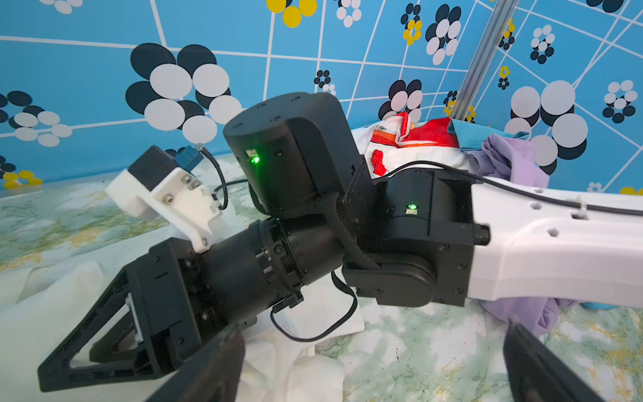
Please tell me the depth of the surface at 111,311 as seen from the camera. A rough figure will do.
Around 211 millimeters
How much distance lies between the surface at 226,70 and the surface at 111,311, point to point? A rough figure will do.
Around 411 millimeters
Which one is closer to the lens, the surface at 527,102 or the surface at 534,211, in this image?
The surface at 534,211
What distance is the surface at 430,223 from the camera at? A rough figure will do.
Around 164 millimeters
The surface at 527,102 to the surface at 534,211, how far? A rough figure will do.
Around 705 millimeters
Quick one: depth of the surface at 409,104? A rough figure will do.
Around 745 millimeters
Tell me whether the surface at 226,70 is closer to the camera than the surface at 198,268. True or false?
False
